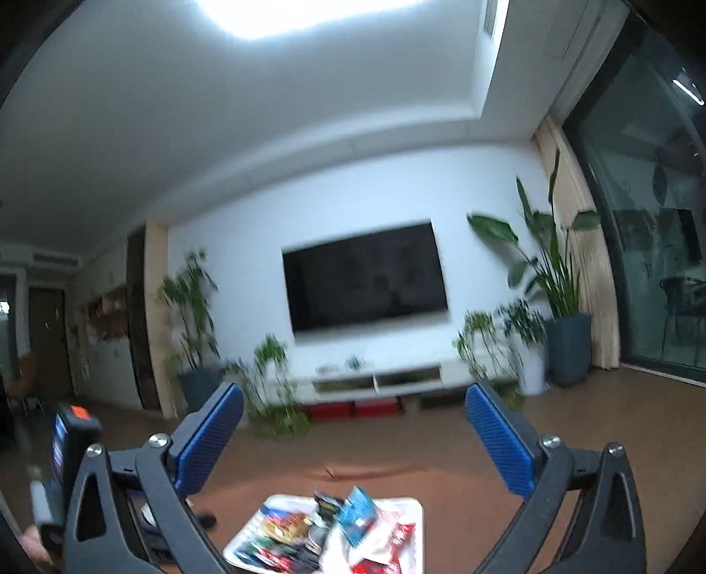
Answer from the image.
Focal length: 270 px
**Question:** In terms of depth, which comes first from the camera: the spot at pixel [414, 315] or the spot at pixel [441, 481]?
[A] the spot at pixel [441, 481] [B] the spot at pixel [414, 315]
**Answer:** A

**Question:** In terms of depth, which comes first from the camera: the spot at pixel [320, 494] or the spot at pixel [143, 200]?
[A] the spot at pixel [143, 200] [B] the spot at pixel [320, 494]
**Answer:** B

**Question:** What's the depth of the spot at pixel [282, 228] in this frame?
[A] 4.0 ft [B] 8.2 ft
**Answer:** B

